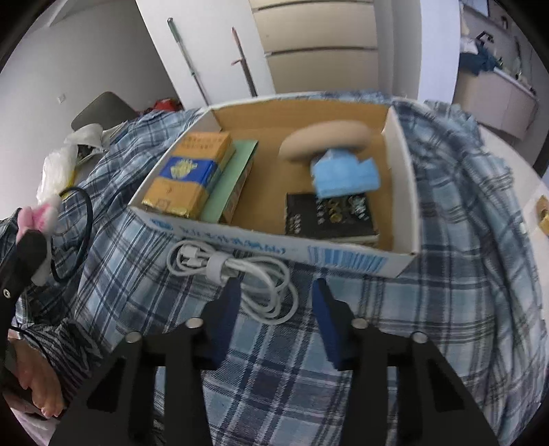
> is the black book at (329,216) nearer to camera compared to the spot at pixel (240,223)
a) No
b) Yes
b
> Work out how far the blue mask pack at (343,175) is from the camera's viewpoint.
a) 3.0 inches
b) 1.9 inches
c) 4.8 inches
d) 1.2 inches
c
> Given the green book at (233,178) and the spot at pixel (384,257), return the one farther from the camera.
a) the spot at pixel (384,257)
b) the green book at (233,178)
b
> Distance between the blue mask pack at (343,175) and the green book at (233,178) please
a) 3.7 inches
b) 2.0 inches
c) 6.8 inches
a
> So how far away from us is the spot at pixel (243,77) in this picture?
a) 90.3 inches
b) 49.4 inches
b
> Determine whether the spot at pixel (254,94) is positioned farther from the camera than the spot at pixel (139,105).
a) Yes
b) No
b
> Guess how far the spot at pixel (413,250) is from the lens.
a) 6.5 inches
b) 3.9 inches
b
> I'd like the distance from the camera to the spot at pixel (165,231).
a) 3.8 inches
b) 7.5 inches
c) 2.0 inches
b
